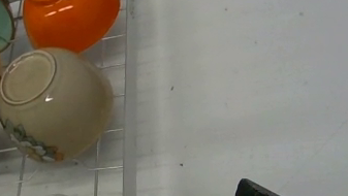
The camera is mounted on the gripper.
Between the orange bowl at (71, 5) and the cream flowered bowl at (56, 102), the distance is 12.5 cm.
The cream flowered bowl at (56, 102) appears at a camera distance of 34.9 cm.
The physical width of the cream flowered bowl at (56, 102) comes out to 10.8 cm.
